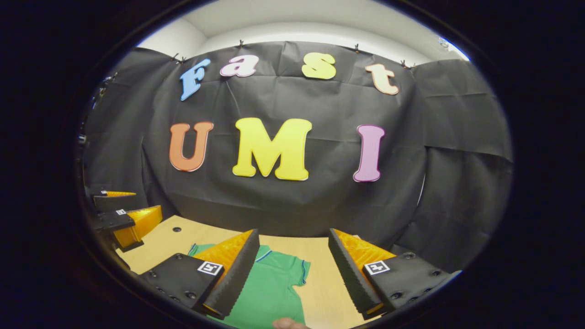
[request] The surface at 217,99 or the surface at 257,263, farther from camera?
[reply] the surface at 217,99
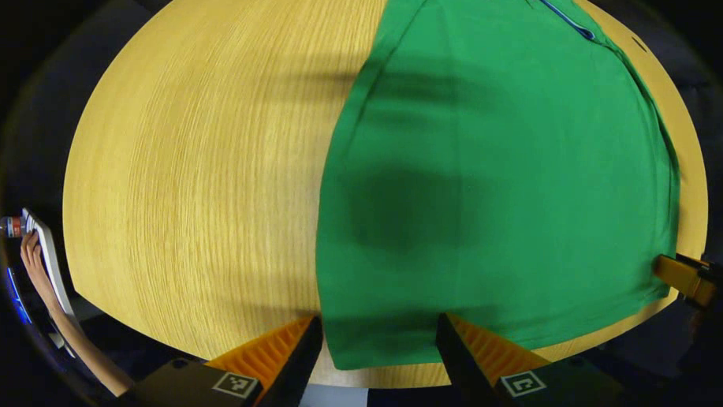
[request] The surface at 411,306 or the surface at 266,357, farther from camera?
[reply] the surface at 411,306
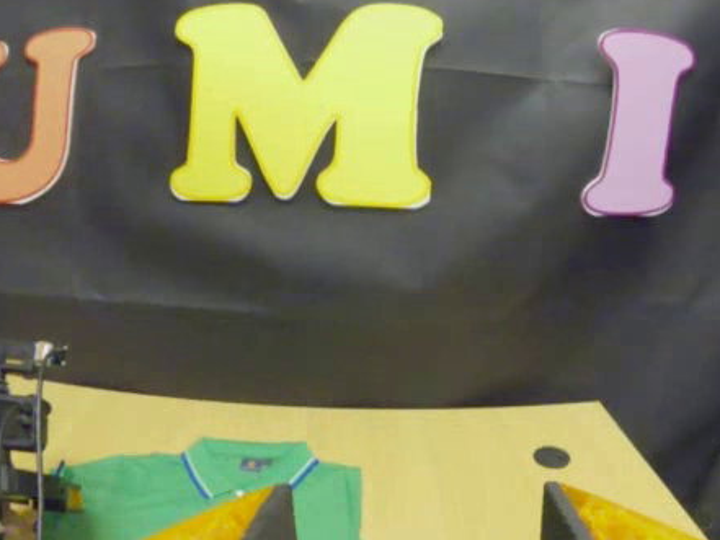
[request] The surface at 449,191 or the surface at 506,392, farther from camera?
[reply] the surface at 506,392
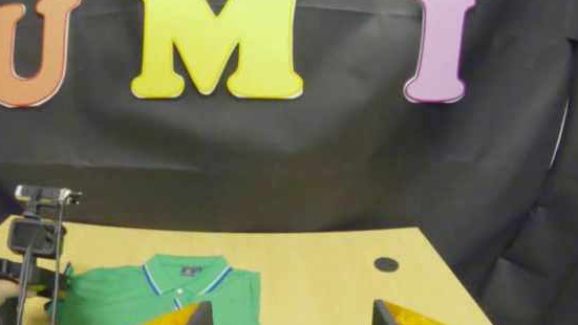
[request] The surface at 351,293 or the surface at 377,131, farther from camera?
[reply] the surface at 377,131
